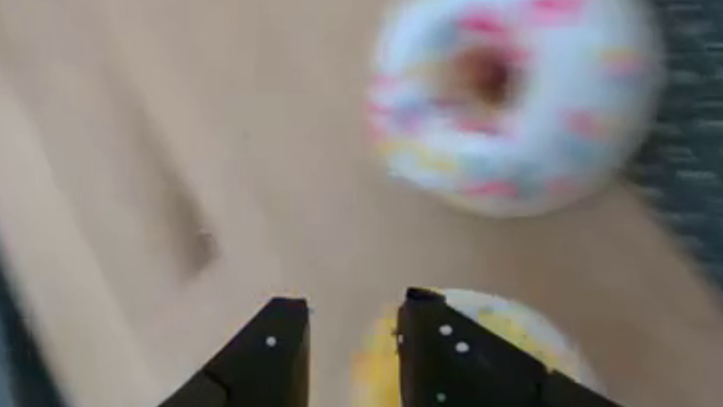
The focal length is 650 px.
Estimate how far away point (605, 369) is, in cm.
12.1
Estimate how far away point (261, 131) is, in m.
0.162
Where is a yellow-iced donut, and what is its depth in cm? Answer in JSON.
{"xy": [507, 317], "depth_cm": 11.8}
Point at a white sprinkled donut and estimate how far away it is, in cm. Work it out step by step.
Location: (519, 51)
Edges: (382, 29), (650, 119)
Size in pixels = √((650 - 382)² + (119 - 29)²) = 283 px
Real size ≈ 5.0 cm
Depth = focal length · real size / size in pixels = 650 · 5.0 / 283 = 11.5 cm
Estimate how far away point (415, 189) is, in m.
0.140
